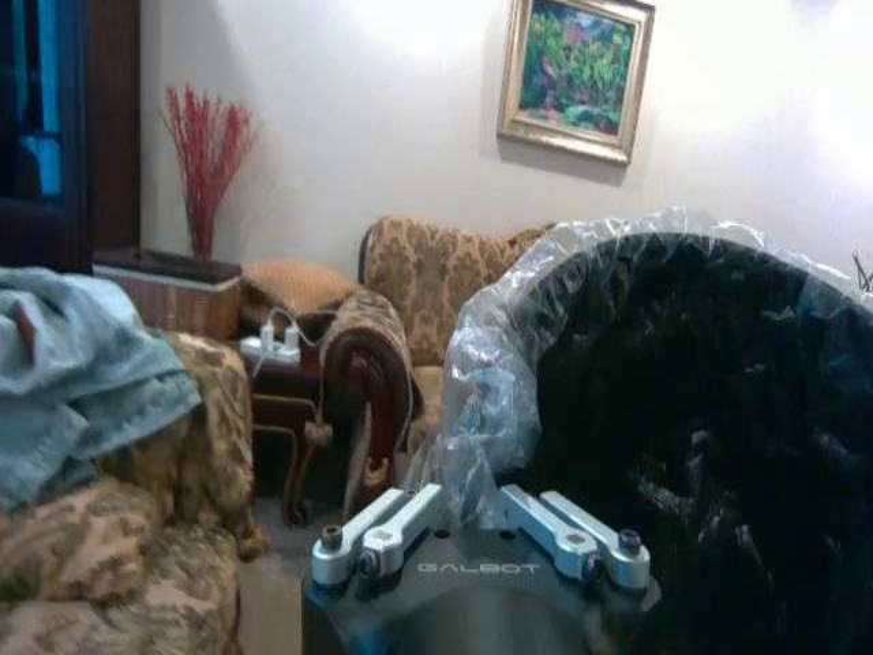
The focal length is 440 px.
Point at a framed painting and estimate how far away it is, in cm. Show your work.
Location: (577, 55)
Endpoints: (506, 64), (643, 85)
Apparent size = √((643 − 506)² + (85 − 64)²) = 139 px
True size ≈ 80.6 cm
Depth = focal length × true size ÷ apparent size = 440 × 80.6 ÷ 139 = 255.1 cm
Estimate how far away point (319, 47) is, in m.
2.25
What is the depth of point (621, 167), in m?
2.58
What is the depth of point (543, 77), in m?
2.44
